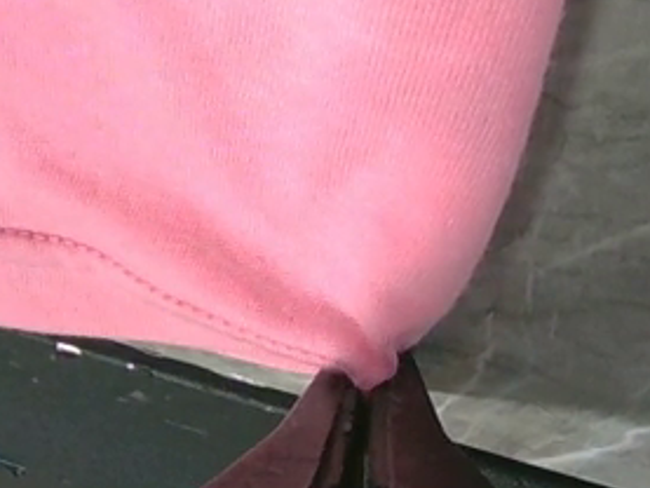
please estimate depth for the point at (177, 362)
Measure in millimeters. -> Roughly 174 millimeters
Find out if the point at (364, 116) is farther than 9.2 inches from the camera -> Nope
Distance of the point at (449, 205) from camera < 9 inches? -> Yep
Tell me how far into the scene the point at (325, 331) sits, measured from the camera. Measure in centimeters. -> Roughly 13.0 centimeters
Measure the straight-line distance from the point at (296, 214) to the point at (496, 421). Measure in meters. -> Roughly 0.058 meters
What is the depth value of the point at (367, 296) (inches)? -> Roughly 4.8 inches
